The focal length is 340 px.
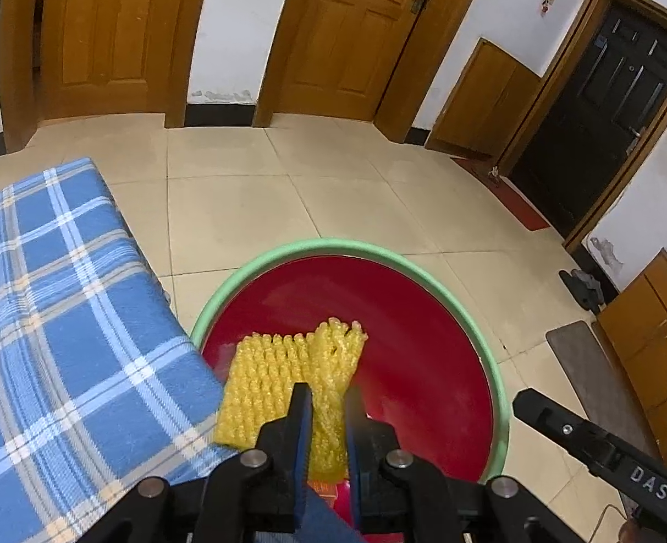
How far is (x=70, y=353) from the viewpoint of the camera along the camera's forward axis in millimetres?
140

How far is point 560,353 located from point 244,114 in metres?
1.836

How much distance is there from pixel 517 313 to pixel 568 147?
1651 mm

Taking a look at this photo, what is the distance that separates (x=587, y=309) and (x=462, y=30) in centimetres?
174.8

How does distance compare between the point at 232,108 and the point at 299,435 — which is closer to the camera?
the point at 299,435

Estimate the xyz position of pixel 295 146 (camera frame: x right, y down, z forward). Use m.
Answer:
(-0.186, -0.623, 1.595)

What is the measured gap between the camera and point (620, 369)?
1246mm

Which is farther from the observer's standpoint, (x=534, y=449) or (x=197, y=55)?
(x=197, y=55)

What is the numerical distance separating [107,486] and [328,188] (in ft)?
4.500

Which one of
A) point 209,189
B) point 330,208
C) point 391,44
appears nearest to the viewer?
point 209,189

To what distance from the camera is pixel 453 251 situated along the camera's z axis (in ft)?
4.508

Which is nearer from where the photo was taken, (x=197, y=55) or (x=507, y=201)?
(x=197, y=55)

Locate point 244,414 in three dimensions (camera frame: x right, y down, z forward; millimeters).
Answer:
(-35, 56, 122)

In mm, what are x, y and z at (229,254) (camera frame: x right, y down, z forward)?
(-311, -54, 985)

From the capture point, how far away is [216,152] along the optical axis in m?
1.363

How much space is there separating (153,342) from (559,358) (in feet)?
4.713

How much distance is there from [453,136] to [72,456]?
2520 mm

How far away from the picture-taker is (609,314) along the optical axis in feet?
4.423

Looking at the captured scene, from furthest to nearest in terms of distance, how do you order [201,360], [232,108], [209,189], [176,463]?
[232,108] → [209,189] → [201,360] → [176,463]

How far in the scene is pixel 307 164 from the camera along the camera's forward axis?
1496 mm

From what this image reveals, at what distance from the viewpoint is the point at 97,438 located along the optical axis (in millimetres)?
118

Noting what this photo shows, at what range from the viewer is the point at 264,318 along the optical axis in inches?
11.31

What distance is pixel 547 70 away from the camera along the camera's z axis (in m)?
1.816
